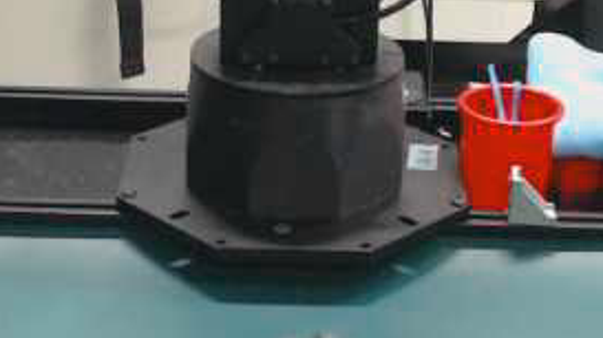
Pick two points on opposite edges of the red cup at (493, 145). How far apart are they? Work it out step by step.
Real size: about 6.4 cm
Edges: (458, 145), (553, 145)
Apparent size = 553 - 458 = 95 px
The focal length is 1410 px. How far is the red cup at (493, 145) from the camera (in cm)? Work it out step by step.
Depth = focal length * real size / apparent size = 1410 * 6.4 / 95 = 95.0 cm
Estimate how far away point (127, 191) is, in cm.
89.6
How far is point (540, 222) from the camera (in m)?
0.897
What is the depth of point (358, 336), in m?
0.779
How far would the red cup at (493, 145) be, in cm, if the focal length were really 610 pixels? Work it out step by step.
Depth = focal length * real size / apparent size = 610 * 6.4 / 95 = 41.1 cm
